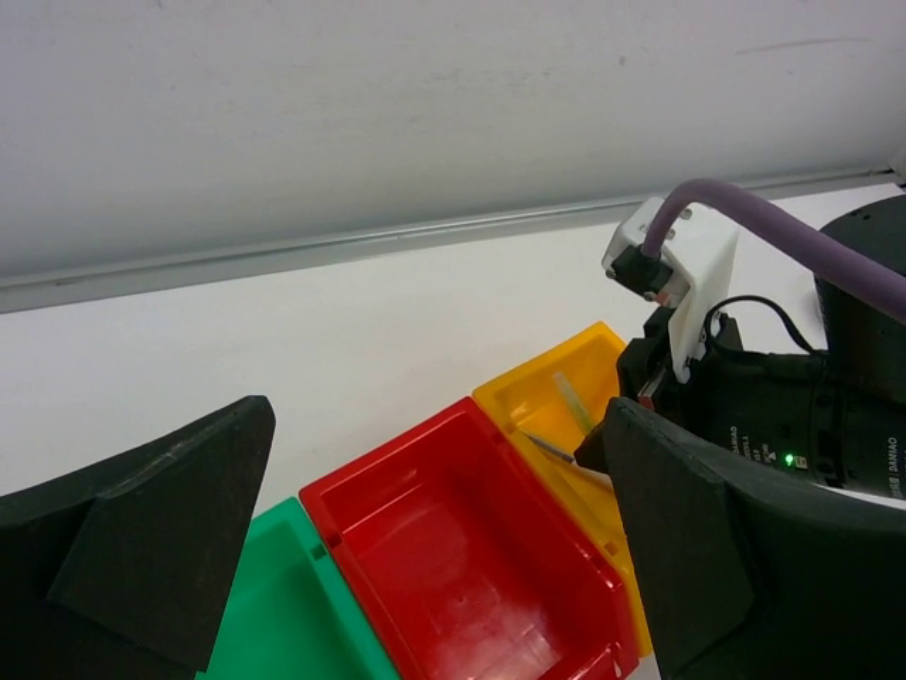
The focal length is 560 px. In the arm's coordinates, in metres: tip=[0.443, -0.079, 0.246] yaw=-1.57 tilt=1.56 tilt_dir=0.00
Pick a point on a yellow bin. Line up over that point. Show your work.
Yellow bin: at (524, 400)
Spot straight below the gripper: (406, 617)
Error right in the image ~ 0.077 m
Error up in the image ~ 0.138 m
Image right, in the arm's axes = (cos(yaw), sin(yaw)) = (cos(-1.57), sin(-1.57)) = (0.001, -1.000)
Image up, in the arm's axes = (-sin(yaw), cos(yaw)) = (1.000, 0.001)
Move = error right * image right + error up * image up = 0.077 * (0.001, -1.000) + 0.138 * (1.000, 0.001) = (0.138, -0.077) m
New position = tip + move = (0.443, -0.079) + (0.138, -0.077) = (0.581, -0.156) m
Length of the move = sqrt(0.138**2 + (-0.077)**2) = 0.158 m
Lined up to begin with (within 0.02 m)? 0.158 >= 0.02, so no
